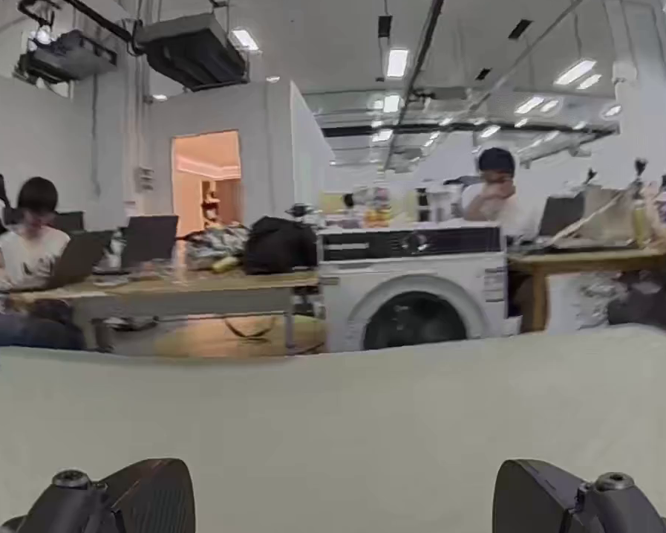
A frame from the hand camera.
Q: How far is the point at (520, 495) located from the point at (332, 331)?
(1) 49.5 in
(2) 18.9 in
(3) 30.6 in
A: (1)
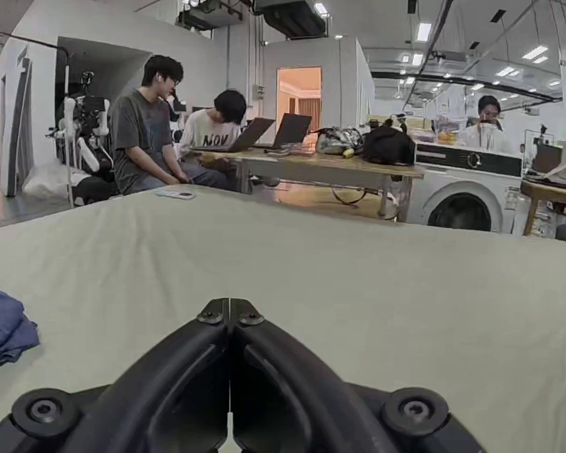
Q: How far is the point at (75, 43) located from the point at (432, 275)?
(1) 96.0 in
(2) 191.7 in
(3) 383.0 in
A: (2)
